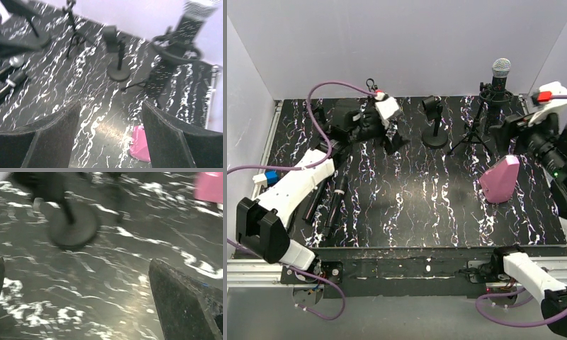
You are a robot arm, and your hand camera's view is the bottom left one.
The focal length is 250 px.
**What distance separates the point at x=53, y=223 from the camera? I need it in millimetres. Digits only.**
496

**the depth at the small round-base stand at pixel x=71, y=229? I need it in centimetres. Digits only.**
48.5

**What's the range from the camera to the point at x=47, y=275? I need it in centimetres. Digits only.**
46.6

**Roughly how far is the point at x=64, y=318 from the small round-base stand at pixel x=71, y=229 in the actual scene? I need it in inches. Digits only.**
6.7

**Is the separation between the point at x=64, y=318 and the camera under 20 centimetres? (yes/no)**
No.

